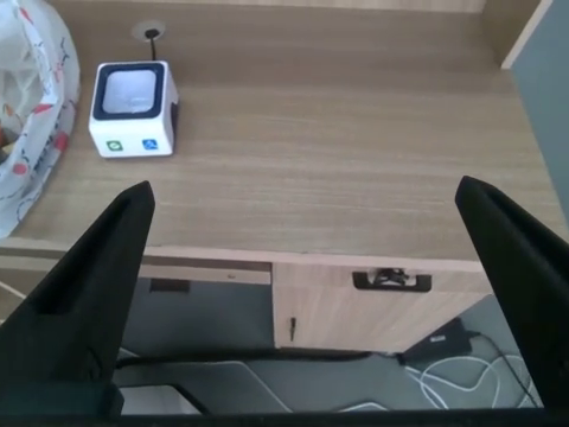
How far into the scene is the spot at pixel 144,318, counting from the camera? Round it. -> Maybe 107 centimeters.
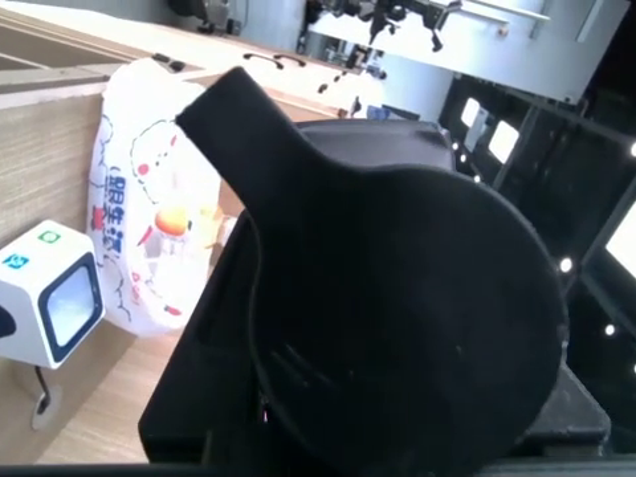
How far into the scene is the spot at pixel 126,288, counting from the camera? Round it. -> Maybe 52 centimeters.
